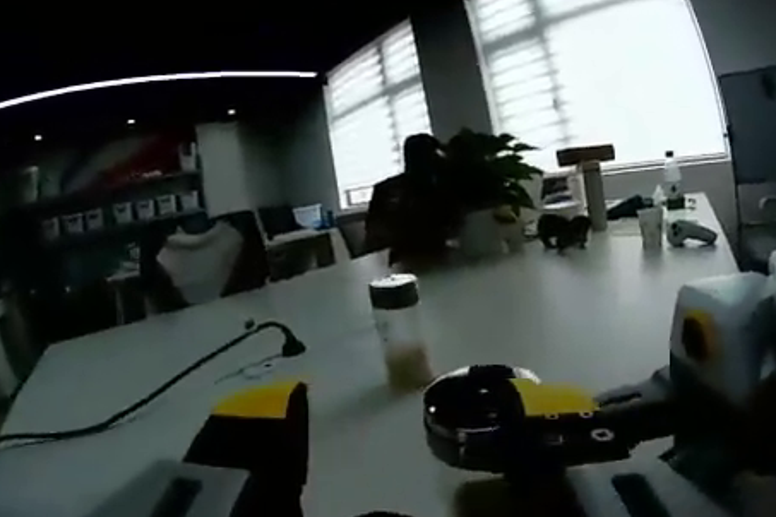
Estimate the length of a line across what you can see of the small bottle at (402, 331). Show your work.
Physical size ≈ 4.4 cm
Edges: (379, 335), (420, 329)
Apparent size = √((420 − 379)² + (335 − 329)²) = 41 px
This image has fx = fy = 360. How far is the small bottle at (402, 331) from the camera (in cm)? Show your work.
Depth = focal length × physical size ÷ apparent size = 360 × 4.4 ÷ 41 = 38.6 cm
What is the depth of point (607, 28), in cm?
191.6
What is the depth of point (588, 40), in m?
2.04
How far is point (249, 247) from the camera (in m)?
1.12
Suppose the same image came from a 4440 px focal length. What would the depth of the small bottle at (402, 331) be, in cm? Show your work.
Depth = focal length × physical size ÷ apparent size = 4440 × 4.4 ÷ 41 = 476.5 cm
